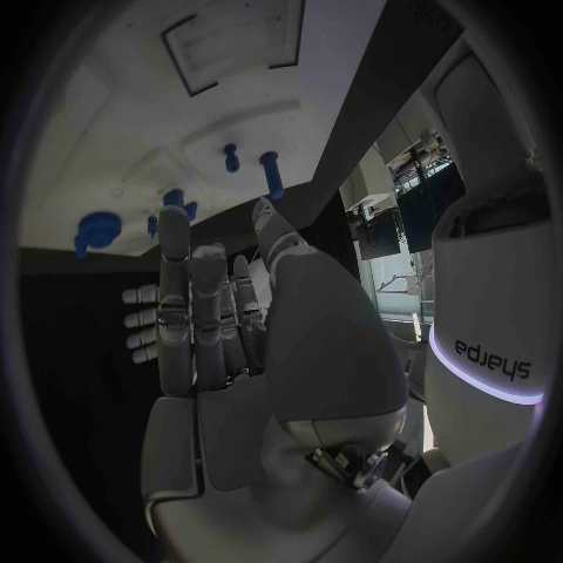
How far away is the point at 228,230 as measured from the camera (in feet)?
1.212

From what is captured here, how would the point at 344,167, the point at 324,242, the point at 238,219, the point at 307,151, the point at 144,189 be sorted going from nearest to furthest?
the point at 144,189 → the point at 307,151 → the point at 344,167 → the point at 238,219 → the point at 324,242

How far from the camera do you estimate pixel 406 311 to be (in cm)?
314.6

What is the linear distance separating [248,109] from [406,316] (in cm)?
457.8

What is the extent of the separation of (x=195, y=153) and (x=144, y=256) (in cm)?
30.0

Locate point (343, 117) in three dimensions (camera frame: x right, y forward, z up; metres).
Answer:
(0.075, 0.135, 0.150)

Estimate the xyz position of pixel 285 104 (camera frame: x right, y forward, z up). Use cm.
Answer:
(0.7, 10.4, 12.2)

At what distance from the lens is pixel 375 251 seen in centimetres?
152.2

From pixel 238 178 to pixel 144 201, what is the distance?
4.77 inches

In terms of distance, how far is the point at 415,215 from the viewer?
2.647 ft

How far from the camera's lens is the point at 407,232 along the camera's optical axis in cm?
91.1

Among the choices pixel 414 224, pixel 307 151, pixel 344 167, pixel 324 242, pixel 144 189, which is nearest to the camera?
pixel 144 189

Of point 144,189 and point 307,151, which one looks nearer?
point 144,189

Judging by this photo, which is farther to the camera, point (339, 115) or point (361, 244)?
point (361, 244)

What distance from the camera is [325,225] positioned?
1430mm

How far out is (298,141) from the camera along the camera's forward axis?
15.7 cm

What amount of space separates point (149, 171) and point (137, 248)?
0.199 meters

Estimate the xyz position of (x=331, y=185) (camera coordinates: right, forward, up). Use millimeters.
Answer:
(126, 330, 178)

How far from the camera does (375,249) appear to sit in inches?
59.76

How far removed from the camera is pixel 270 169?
153mm

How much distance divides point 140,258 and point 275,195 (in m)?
0.354

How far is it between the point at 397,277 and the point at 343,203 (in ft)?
9.224
